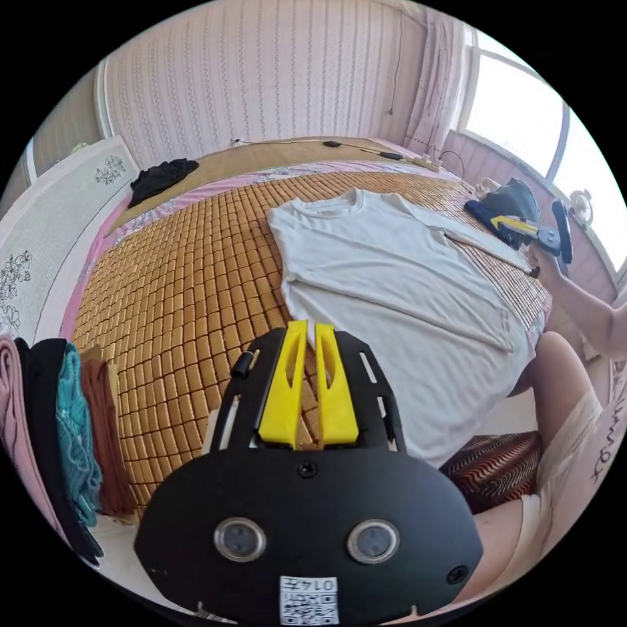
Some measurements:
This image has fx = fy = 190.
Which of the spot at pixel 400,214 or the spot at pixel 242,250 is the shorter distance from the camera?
the spot at pixel 242,250
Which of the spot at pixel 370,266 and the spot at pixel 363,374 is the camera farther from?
the spot at pixel 370,266
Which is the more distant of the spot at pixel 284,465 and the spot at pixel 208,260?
the spot at pixel 208,260
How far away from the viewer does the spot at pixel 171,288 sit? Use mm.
295 mm
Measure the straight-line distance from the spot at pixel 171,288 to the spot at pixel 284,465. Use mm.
374 mm
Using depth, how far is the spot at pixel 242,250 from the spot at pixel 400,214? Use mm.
406 mm
